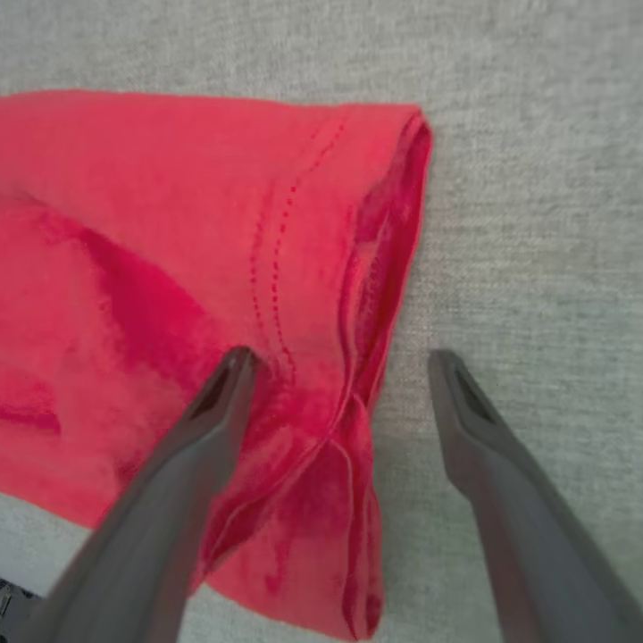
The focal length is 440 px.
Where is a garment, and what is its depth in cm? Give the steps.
Pixel: (29, 248)
Opposite edges: (74, 521), (94, 93)
Apparent size = √((94 - 74)² + (521 - 93)²) = 428 px
Actual size ≈ 13.2 cm
Distance = focal length · actual size / apparent size = 440 · 13.2 / 428 = 13.6 cm
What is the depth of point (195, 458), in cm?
7.4
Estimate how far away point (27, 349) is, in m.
0.138
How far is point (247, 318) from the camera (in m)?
0.097
